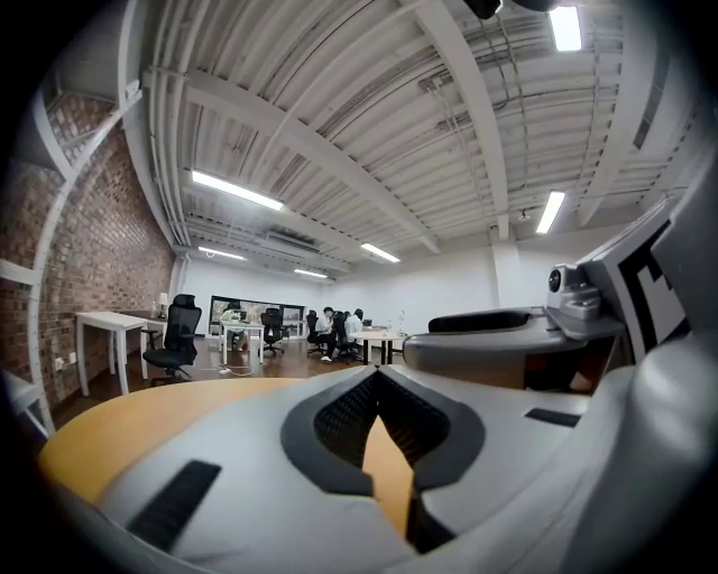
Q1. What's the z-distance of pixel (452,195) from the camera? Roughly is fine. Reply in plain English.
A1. 2.3 metres.

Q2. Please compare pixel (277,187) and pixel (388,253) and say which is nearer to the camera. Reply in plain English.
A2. It's pixel (277,187).

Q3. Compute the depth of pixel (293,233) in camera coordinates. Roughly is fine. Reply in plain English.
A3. Its depth is about 3.5 metres.

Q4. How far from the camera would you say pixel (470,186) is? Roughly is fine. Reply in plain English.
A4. 2.0 metres from the camera.

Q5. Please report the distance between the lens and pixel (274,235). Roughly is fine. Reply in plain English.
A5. 3.1 metres or so.

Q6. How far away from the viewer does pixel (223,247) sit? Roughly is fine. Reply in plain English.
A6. Around 3.3 metres.

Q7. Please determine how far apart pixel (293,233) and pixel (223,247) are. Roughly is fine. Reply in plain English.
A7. Roughly 1.9 metres in a straight line.

